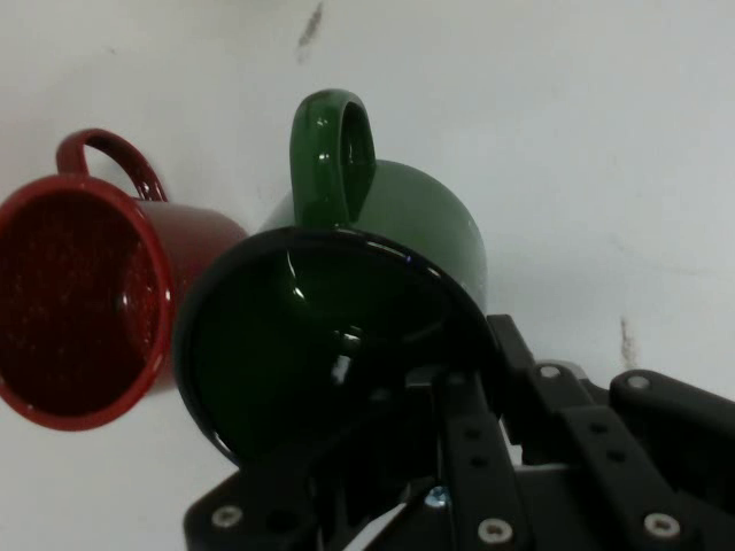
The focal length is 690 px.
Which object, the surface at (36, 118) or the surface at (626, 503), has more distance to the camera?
the surface at (36, 118)
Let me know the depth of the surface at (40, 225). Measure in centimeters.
about 29.0 centimeters
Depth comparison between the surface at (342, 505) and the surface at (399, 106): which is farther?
the surface at (399, 106)
